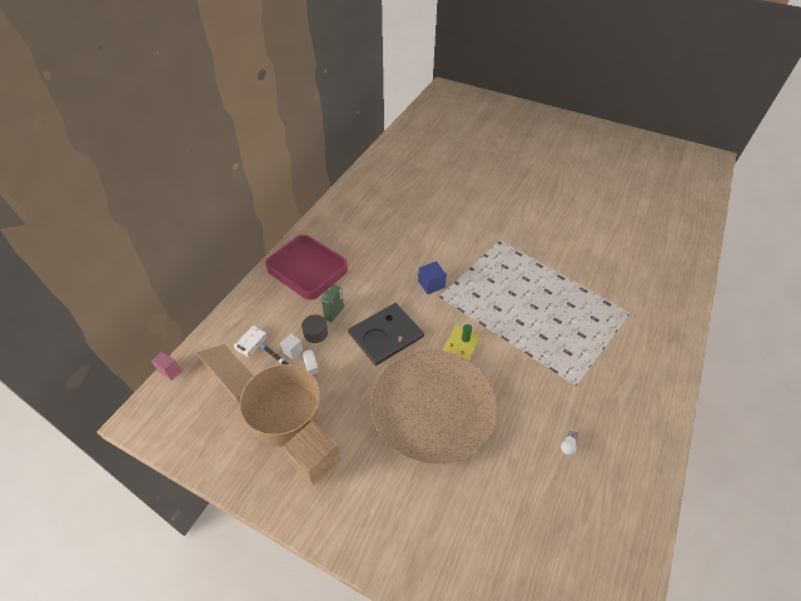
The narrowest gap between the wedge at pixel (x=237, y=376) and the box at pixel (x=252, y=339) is 7 mm.
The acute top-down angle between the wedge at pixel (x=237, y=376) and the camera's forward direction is 45°.
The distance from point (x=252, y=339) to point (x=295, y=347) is 85 mm.
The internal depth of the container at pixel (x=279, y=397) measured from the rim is 51 mm.
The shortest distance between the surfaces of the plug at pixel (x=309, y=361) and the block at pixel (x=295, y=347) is 8 mm.
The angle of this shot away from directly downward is 39°.
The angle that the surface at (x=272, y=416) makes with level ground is 0°.
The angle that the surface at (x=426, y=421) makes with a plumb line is 90°.
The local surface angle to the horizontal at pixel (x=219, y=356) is 26°.
